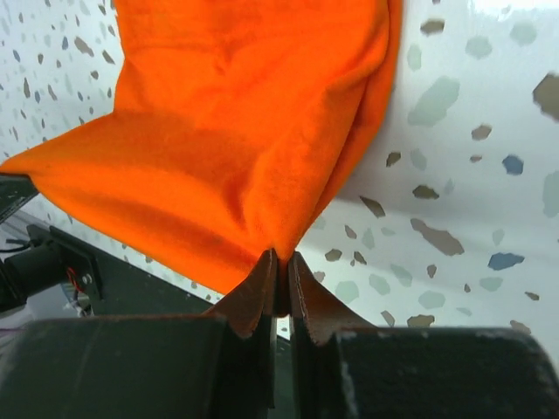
At what distance from the camera does pixel (177, 313) appear in centimeters?
=> 37.4 centimeters
Between pixel (289, 99) and pixel (281, 211), what's closest to the camera?
=> pixel (281, 211)
Could you estimate how far pixel (371, 282) is from the camera in centimeters?
=> 22.2 centimeters
What is the true 3D distance from pixel (289, 99) to pixel (271, 83) in centimeters?
=> 1.7 centimeters
At what distance from the camera does pixel (271, 83) appear in centimeters?
=> 20.3 centimeters
How far apart are pixel (281, 211) and pixel (177, 313) in real space, point to point in centimeters?
=> 28.1 centimeters
